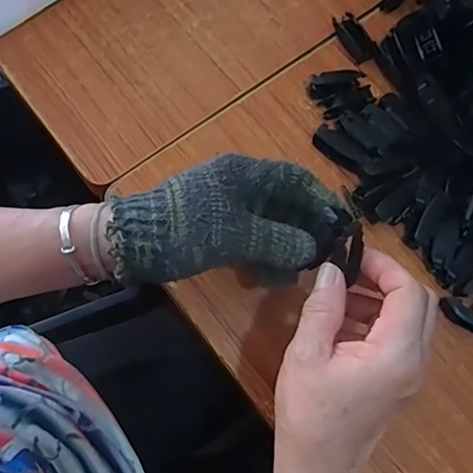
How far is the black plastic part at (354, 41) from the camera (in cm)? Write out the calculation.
Opposite edges: (334, 17), (366, 61)
Physical size ≈ 5.1 cm
Apparent size = √((366 - 334)² + (61 - 17)²) = 54 px
Focal length ≈ 470 px
Depth = focal length × physical size / apparent size = 470 × 5.1 / 54 = 44.4 cm
